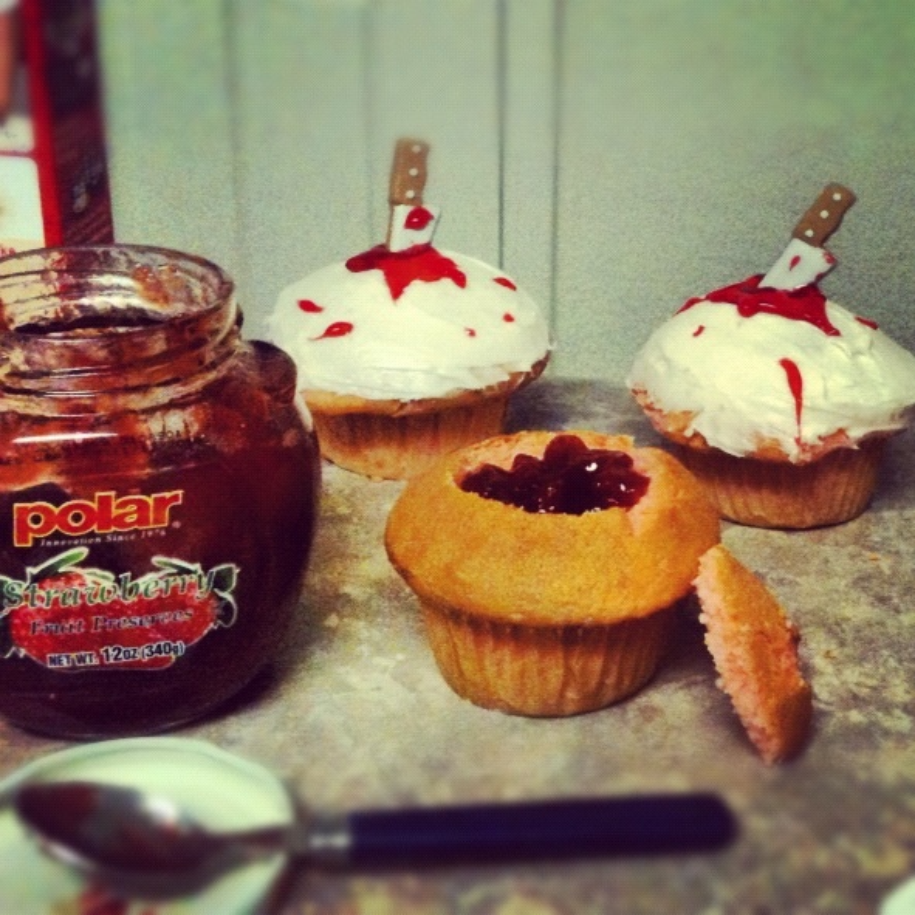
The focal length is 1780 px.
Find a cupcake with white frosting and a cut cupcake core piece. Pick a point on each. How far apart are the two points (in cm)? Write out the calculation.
Cupcake with white frosting: pixel (409, 342), depth ~ 47.9 cm
Cut cupcake core piece: pixel (754, 655), depth ~ 36.7 cm
Offset across the image ~ 10.3 cm
Depth offset = 47.9 - 36.7 = 11.2 cm
Total distance = sqrt(offset across the image**2 + depth offset**2) = sqrt(10.3**2 + 11.2**2) = 15.2 cm
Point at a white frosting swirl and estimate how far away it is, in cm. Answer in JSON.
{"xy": [407, 333], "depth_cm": 48.1}
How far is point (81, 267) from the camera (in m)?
0.38
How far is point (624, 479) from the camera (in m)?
0.39
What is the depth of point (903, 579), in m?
0.44
